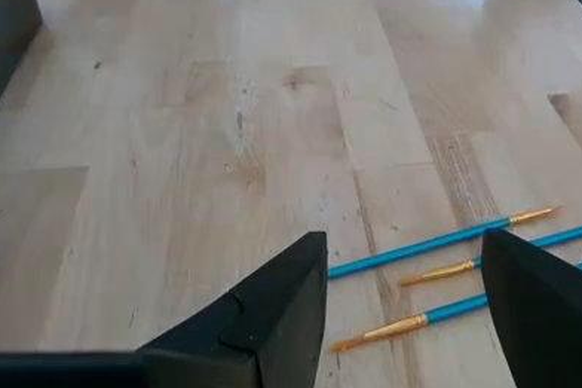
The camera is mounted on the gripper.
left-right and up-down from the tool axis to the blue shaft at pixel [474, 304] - right: 41 mm, down: 76 mm
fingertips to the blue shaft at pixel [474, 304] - 119 mm
